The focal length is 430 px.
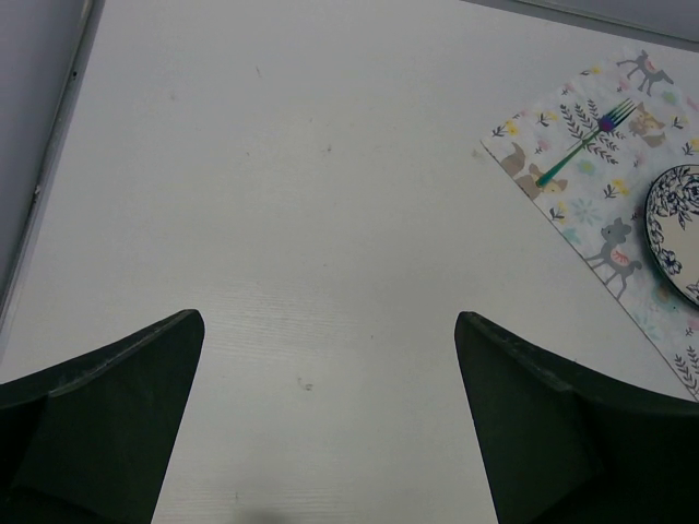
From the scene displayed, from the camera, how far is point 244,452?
0.405 metres

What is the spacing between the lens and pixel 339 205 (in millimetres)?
494

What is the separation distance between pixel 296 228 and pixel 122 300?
19.2 centimetres

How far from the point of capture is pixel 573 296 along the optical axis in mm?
513

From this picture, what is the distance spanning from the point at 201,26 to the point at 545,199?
48.7 cm

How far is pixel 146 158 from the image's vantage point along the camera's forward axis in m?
0.470

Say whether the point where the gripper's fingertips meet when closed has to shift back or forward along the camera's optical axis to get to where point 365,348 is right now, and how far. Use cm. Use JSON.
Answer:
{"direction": "forward", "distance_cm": 30.3}

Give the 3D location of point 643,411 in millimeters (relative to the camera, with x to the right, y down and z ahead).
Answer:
(42, 20, 60)

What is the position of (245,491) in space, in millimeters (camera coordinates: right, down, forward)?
(-93, 208, 395)

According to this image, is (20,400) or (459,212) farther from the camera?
(459,212)

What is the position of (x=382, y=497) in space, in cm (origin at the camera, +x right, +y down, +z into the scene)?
(3.7, 22.3, 41.3)

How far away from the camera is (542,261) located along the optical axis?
0.519 m

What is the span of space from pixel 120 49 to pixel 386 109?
0.327 m

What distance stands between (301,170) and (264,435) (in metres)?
0.290

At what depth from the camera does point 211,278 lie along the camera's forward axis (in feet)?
1.464

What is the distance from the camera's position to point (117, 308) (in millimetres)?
422

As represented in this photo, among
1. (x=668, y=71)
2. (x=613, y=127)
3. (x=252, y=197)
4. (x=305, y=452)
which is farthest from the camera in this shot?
(x=668, y=71)

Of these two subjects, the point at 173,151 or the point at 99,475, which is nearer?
the point at 99,475

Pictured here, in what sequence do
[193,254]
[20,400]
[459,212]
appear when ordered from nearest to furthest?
[20,400] < [193,254] < [459,212]

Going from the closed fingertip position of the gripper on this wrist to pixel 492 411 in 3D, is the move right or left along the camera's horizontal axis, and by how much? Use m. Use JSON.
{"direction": "right", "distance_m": 0.045}

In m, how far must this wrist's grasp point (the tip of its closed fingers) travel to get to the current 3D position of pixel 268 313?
0.307

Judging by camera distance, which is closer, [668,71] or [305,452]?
[305,452]

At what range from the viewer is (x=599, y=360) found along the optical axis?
49.5 cm

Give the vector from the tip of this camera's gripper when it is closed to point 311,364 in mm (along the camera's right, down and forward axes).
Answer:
(-29, 81, 290)

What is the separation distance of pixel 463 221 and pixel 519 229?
0.241 feet

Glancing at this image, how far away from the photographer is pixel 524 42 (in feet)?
2.030

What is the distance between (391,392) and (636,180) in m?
0.450
